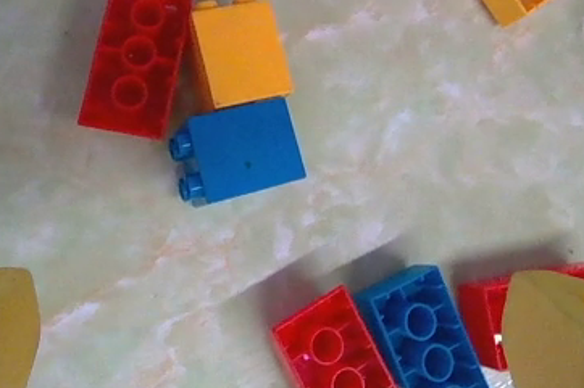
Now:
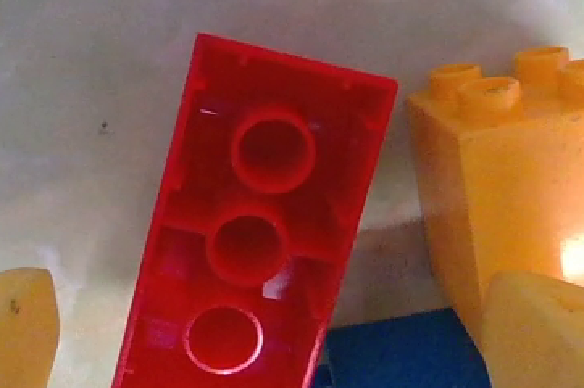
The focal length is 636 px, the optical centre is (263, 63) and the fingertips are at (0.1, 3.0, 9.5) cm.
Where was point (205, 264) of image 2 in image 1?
[120, 63]
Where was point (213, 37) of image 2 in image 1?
out of view
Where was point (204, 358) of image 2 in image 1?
[121, 102]
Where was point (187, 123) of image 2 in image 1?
[112, 4]
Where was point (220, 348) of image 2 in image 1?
[128, 98]
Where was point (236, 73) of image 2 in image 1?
out of view
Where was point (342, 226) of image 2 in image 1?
[176, 46]
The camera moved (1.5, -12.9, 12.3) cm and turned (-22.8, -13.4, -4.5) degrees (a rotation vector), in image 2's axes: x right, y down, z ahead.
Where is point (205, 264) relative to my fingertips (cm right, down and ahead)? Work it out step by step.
Match in image 1: (120, 63)
Lens distortion: small
With the camera's turn undone = (120, 63) rotated by (22.8, 13.4, 4.5) degrees = (278, -208)
Shift in y = -208 - 264 = -472 px
Pixels from centre = -208 - 63 = -271 px
Depth = (focal length · move down - pixels from centre · move ahead) / shift = (636 · (-12.9) - (-271) · 12.3) / (-472) = (-8204.4 - (-3333.3)) / (-472) = -4871.1 / (-472) = 10.3 cm
Right of the camera = (x - centre x) · depth / focal length = (205 - 263) · 10.3 / 636 = -0.9 cm
Down from the camera = (y - centre y) · depth / focal length = (264 - 63) · 10.3 / 636 = 3.3 cm
From the fingertips = (right, down, depth) - fingertips = (-0.9, 3.3, 10.3) - (0.1, 3.0, 9.5) = (-1.0, 0.3, 0.8) cm
Would closing now pinch that exact spot? maybe
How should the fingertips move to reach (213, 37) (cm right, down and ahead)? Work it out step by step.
Match in image 1: out of view, so can't triangulate
Depth by eye ≈ 9.5 cm
Right of the camera = (x - centre x) · depth / focal length = (213 - 263) · 9.5 / 636 = -0.7 cm
Down from the camera = (y - centre y) · depth / focal length = (37 - 63) · 9.5 / 636 = -0.4 cm
From the fingertips = (right, down, depth) - fingertips = (-0.7, -0.4, 9.5) - (0.1, 3.0, 9.5) = (-0.8, -3.4, 0.0) cm
Would closing now pinch that exact spot? no
